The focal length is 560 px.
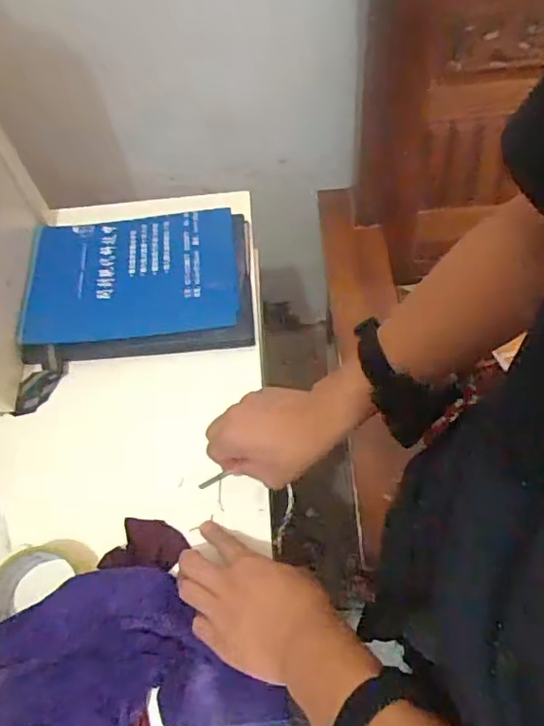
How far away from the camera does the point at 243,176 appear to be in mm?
1048

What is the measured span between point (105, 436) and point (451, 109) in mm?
668

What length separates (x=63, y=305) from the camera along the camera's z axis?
0.610 meters

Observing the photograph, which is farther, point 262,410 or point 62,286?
point 62,286

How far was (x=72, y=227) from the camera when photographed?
657mm

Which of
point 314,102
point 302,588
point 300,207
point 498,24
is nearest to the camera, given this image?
point 302,588

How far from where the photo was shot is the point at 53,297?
0.614 m

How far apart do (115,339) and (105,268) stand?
0.302 ft

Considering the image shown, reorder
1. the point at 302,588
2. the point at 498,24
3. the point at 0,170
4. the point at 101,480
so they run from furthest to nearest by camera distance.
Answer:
1. the point at 498,24
2. the point at 0,170
3. the point at 101,480
4. the point at 302,588

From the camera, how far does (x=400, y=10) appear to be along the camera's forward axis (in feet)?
2.346

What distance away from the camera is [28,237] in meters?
0.643

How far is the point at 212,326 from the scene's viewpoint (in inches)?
23.68

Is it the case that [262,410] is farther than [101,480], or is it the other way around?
[101,480]

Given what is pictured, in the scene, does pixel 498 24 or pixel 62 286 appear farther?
pixel 498 24

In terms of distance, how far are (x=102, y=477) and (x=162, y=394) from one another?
10.1 centimetres

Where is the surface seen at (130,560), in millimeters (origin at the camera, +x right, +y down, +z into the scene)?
(-126, 176, 501)

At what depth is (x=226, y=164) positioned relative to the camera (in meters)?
1.017

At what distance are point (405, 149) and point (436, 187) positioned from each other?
8.8 centimetres

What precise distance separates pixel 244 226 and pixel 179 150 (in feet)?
1.295

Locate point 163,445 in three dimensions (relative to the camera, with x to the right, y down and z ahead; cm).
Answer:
(-10.8, 8.3, 56.1)

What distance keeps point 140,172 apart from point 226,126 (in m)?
0.173

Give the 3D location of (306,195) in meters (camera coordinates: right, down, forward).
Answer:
(0.068, -0.331, 1.116)

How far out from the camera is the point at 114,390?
1.927 feet
